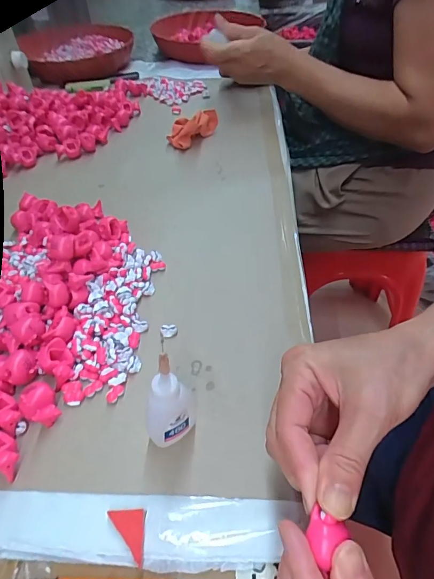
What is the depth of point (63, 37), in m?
0.765
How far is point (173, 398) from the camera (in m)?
0.238
